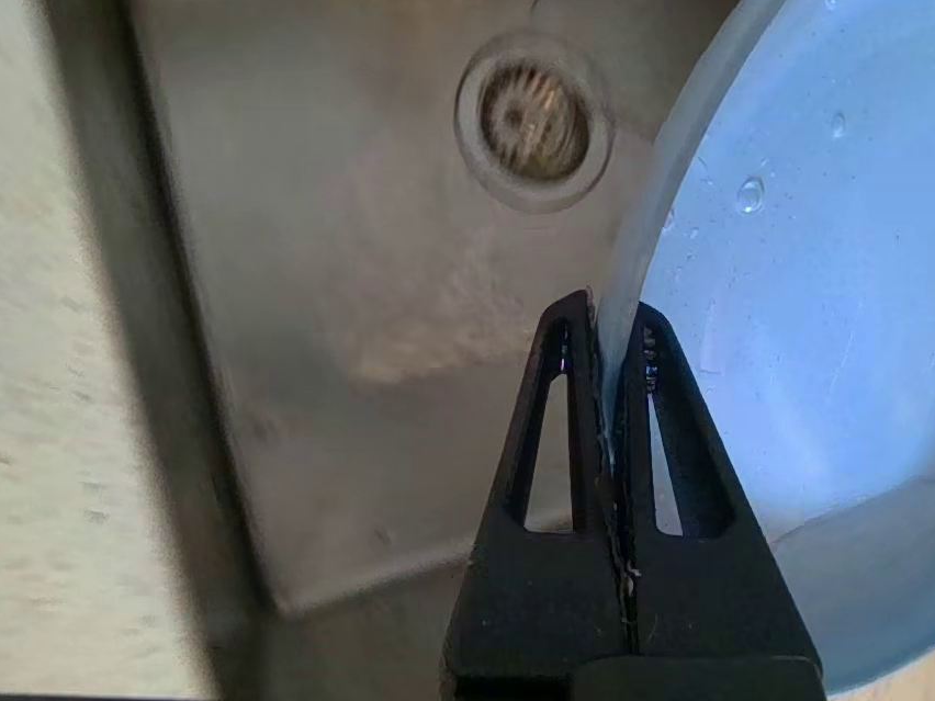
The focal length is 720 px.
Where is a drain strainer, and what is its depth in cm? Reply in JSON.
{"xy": [530, 112], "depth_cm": 49.5}
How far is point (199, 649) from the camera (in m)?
0.217
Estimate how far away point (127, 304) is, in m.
0.225
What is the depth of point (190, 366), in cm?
37.4
